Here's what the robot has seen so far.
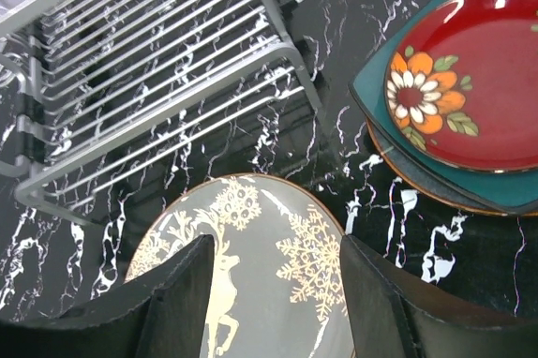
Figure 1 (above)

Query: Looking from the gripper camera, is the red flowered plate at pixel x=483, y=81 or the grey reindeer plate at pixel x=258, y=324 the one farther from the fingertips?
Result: the red flowered plate
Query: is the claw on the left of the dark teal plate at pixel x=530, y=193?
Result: yes
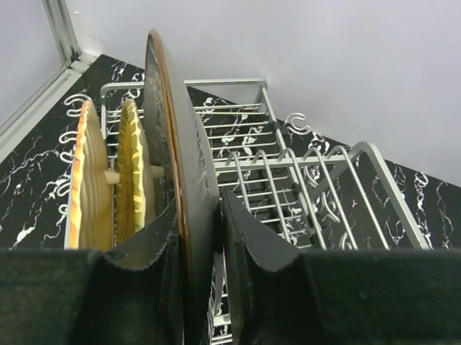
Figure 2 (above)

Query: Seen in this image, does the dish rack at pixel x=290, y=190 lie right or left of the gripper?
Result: right
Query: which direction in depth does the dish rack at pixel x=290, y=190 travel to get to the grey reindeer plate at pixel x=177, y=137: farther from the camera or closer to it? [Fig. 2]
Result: closer
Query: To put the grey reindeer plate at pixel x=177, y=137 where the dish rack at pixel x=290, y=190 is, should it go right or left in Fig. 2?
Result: right
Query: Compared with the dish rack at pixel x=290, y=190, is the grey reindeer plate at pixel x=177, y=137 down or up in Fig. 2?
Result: up
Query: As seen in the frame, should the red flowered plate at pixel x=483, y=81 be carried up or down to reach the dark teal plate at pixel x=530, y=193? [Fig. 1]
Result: down
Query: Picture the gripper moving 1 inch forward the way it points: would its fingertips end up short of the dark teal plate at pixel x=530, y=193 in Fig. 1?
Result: yes
